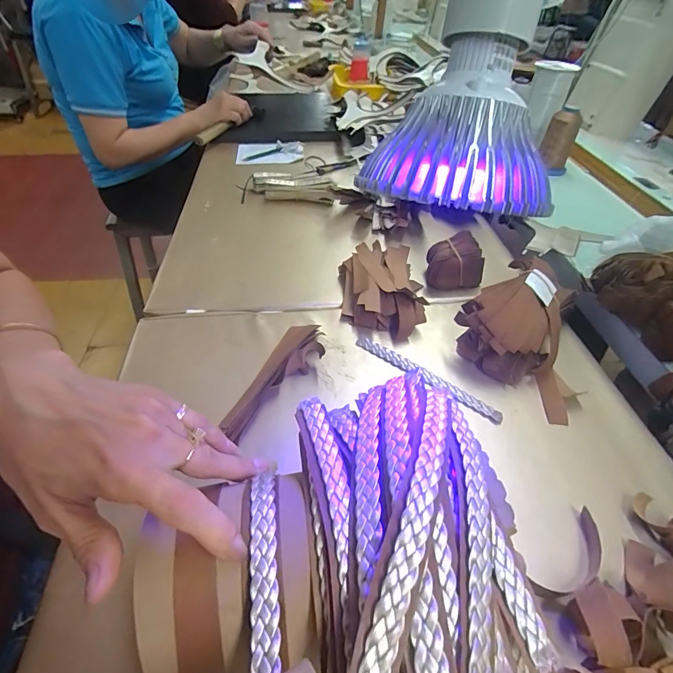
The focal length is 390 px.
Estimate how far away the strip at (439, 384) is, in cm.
41.9
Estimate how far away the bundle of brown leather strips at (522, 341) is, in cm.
43.7
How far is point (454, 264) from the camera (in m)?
0.51
